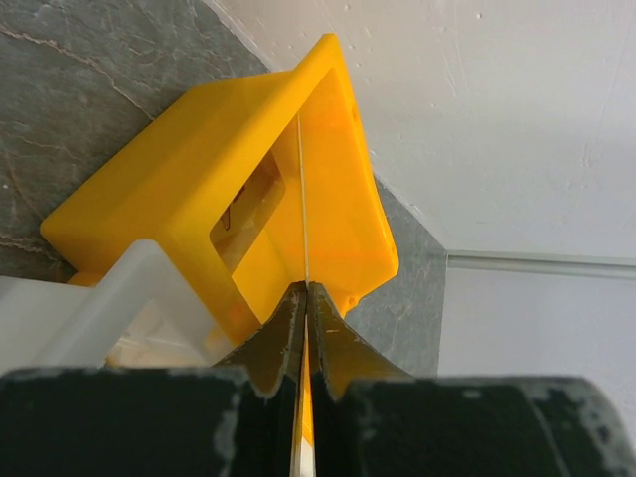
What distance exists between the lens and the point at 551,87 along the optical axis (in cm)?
26.1

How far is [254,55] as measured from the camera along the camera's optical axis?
0.830ft

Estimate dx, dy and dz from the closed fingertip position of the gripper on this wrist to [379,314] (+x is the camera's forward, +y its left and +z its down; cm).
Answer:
(31.6, -7.0, 6.3)

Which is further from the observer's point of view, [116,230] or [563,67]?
[563,67]

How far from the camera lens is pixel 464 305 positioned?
77.9cm

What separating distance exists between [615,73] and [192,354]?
26.7 centimetres

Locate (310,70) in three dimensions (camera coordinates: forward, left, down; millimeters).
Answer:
(155, 3, -61)

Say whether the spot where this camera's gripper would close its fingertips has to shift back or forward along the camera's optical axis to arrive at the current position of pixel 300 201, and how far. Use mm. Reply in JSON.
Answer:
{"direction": "forward", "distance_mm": 84}

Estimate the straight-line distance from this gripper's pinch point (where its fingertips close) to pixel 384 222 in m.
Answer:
0.10

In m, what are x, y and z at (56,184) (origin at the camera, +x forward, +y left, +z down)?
(0.153, 0.094, -0.020)

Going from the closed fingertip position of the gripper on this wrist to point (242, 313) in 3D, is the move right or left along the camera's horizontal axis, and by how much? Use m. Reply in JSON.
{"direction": "left", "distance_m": 0.018}

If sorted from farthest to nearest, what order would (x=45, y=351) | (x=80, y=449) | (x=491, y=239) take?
1. (x=491, y=239)
2. (x=45, y=351)
3. (x=80, y=449)

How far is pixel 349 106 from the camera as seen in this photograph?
0.601 ft

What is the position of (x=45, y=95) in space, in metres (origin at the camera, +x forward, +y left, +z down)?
(0.149, 0.096, -0.050)

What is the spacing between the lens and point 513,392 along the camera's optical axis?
0.03 metres

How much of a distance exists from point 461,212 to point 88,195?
0.47 metres

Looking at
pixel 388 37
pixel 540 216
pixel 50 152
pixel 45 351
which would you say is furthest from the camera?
pixel 540 216

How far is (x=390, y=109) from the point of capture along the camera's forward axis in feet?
1.03

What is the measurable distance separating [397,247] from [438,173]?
119 millimetres

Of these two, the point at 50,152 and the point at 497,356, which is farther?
the point at 497,356

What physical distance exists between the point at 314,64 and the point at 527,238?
21.90 inches

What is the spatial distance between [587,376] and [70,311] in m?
0.77

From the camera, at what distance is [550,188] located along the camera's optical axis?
1.378 feet

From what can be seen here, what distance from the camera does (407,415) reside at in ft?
0.10

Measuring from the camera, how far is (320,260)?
0.862 ft

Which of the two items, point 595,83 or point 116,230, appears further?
point 595,83

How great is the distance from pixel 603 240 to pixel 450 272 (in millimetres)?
269
